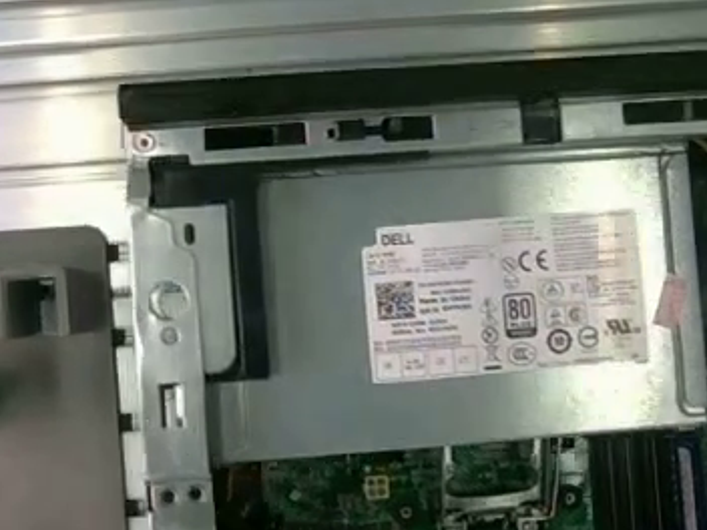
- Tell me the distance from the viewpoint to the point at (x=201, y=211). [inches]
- 8.0 in
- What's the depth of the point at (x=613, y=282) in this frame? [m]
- 0.229 m
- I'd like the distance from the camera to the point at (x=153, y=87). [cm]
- 20.3 cm
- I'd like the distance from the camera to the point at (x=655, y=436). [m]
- 0.369 m
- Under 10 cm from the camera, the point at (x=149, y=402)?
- No
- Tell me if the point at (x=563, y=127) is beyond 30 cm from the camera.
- No
